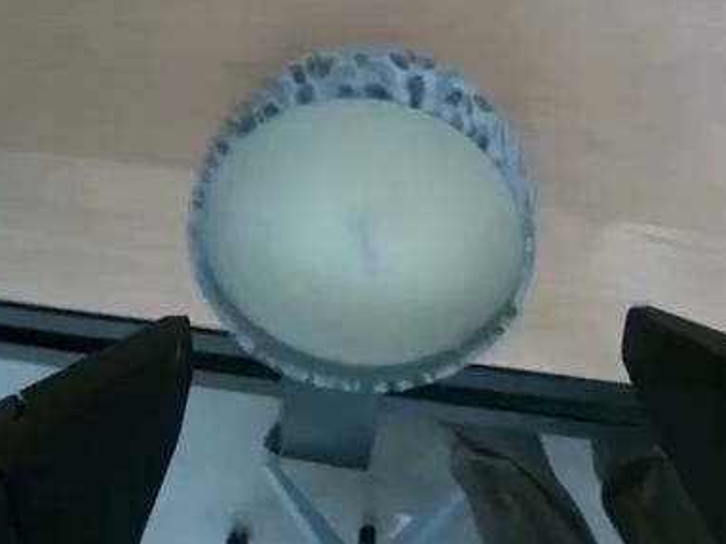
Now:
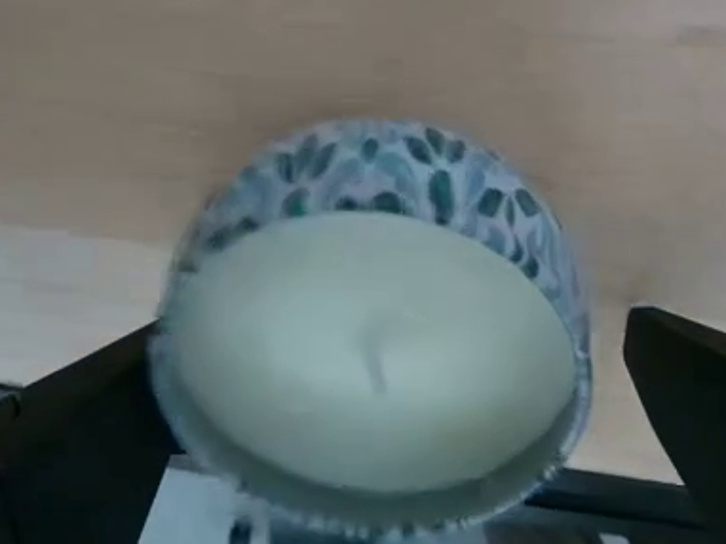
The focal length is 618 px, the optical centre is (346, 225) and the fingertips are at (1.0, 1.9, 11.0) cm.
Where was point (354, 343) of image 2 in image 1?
[348, 223]
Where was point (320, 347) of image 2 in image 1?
[319, 230]
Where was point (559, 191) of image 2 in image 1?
[515, 112]
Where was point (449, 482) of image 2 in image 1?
[425, 353]
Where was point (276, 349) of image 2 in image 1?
[283, 234]
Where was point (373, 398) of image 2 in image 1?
[363, 277]
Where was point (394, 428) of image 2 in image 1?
[378, 307]
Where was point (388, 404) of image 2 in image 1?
[376, 283]
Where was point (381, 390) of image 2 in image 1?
[373, 265]
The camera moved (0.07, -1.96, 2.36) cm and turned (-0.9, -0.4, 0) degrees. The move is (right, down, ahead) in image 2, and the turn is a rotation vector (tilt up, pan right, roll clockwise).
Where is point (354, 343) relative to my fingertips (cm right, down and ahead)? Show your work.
Match in image 1: (348, 223)
Lens distortion: small
Without the rotation = (348, 223) rotated by (0.9, 0.4, 0) degrees = (352, 213)
Disparity in y = 213 - 343 = -130 px
Pixels from centre = 213 - 225 = -12 px
Depth = (focal length * move down - pixels from centre * move ahead) / disparity = (618 * (-1.96) - (-12) * 2.36) / (-130) = (-1211.28 - (-28.32)) / (-130) = -1182.96 / (-130) = 9.1 cm
Right of the camera = (x - centre x) * depth / focal length = (354 - 346) * 9.1 / 618 = 0.1 cm
Down from the camera = (y - centre y) * depth / focal length = (343 - 225) * 9.1 / 618 = 1.7 cm
From the fingertips = (right, down, depth) - fingertips = (0.1, 1.7, 9.1) - (1.0, 1.9, 11.0) = (-0.9, -0.2, -1.9) cm
Between the fingers? yes
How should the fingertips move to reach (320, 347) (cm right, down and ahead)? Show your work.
Match in image 1: (319, 230)
Lens distortion: small
Without the rotation = (319, 230) rotated by (0.9, 0.4, 0) degrees = (323, 220)
Disparity in y = 220 - 347 = -127 px
Pixels from centre = 220 - 225 = -5 px
Depth = (focal length * move down - pixels from centre * move ahead) / disparity = (618 * (-1.96) - (-5) * 2.36) / (-127) = (-1211.28 - (-11.8)) / (-127) = -1199.48 / (-127) = 9.4 cm
Right of the camera = (x - centre x) * depth / focal length = (320 - 346) * 9.4 / 618 = -0.4 cm
Down from the camera = (y - centre y) * depth / focal length = (347 - 225) * 9.4 / 618 = 1.9 cm
From the fingertips = (right, down, depth) - fingertips = (-0.4, 1.9, 9.4) - (1.0, 1.9, 11.0) = (-1.4, 0.0, -1.6) cm
Between the fingers? yes
